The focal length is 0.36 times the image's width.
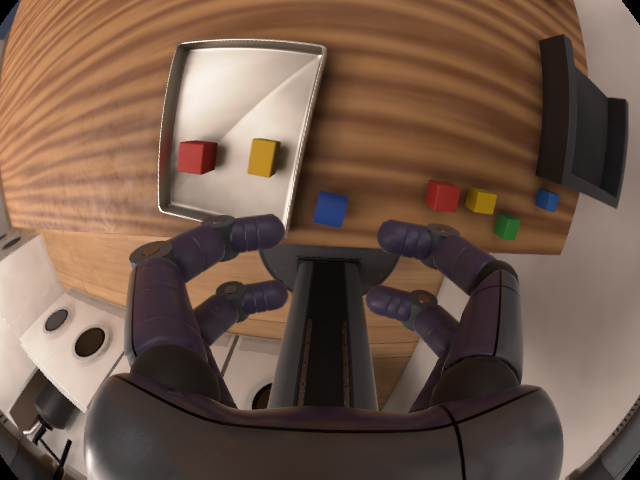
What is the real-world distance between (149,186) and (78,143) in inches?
8.69

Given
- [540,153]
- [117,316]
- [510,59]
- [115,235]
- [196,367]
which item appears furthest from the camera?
[117,316]

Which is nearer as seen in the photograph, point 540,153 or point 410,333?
point 540,153

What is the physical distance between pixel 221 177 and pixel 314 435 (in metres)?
0.28

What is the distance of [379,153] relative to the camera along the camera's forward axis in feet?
0.79

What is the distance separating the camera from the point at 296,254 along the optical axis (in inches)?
36.13

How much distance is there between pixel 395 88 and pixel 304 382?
53.4 centimetres

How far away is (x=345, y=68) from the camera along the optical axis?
200 millimetres

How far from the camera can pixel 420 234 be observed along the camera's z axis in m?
0.11

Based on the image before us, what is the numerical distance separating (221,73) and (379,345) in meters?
1.70

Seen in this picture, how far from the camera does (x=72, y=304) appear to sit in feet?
4.57

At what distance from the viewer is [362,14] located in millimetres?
168

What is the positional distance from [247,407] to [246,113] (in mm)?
1363

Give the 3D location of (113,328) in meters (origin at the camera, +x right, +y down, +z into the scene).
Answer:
(-1.763, 0.755, 1.322)

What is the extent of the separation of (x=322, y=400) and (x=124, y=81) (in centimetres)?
66.0

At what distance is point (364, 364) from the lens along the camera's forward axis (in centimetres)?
48.3

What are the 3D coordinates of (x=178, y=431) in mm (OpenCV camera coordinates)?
(-21, 29, 22)

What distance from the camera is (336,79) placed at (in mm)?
206

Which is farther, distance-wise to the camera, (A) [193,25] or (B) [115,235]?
(B) [115,235]

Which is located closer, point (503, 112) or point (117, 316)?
point (503, 112)

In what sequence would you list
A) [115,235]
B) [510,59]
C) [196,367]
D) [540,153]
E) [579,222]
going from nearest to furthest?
[196,367]
[510,59]
[540,153]
[579,222]
[115,235]

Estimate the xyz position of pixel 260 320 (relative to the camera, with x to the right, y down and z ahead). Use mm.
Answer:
(-396, 536, 1449)

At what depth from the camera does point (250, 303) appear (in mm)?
130
